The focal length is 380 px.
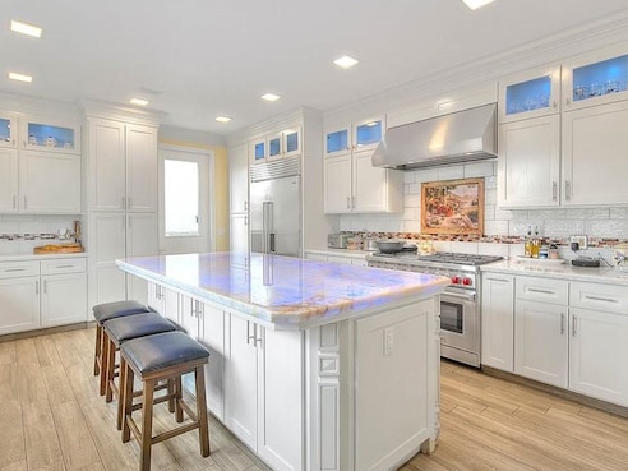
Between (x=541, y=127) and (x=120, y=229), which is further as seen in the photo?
(x=120, y=229)

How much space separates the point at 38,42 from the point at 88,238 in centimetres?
235

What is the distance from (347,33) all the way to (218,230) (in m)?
4.36

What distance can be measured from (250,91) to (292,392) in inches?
140

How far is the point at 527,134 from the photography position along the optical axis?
3.10m

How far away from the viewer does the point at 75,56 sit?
3.48m

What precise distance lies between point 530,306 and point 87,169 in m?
5.12

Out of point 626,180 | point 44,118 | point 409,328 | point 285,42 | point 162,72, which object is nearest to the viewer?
point 409,328

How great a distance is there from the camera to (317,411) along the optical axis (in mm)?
1605

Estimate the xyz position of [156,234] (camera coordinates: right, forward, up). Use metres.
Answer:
(-2.17, 5.38, 0.02)

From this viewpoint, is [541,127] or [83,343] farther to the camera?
[83,343]

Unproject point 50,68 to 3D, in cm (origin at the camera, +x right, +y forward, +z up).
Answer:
(-251, 377, 160)

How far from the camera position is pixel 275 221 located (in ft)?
17.9

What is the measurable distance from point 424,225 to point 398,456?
9.17ft

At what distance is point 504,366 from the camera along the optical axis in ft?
9.75

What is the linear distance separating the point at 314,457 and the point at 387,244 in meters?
2.76

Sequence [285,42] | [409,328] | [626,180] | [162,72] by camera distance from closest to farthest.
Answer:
[409,328] → [626,180] → [285,42] → [162,72]

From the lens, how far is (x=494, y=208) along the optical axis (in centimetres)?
364

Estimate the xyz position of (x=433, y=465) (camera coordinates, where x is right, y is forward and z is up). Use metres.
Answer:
(0.64, 1.99, -1.23)

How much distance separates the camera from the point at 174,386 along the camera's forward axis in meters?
2.59

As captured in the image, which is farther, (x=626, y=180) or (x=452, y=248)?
(x=452, y=248)

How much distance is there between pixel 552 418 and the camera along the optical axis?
2418 mm

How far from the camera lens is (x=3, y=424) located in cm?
258
